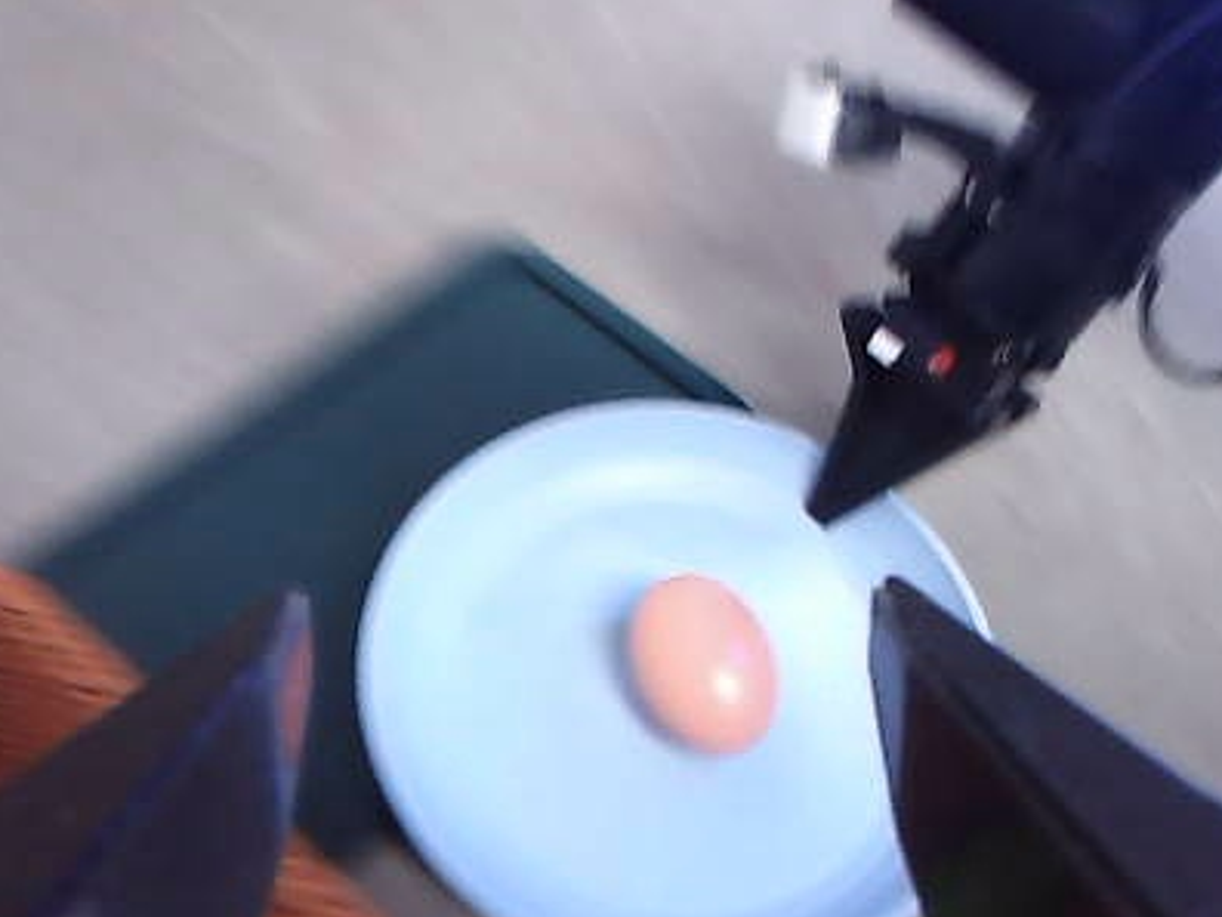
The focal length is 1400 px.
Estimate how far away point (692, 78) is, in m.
0.74
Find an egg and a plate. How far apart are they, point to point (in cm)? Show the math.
Egg: at (698, 646), depth ≈ 46.9 cm
Plate: at (649, 862), depth ≈ 44.5 cm
Offset across the image ≈ 6.4 cm
Depth offset = 46.9 − 44.5 = 2.4 cm
Straight-line distance = √(offset across the image² + depth offset²) = √(6.4² + 2.4²) = 6.8 cm
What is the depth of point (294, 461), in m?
0.55
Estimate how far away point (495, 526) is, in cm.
51.3
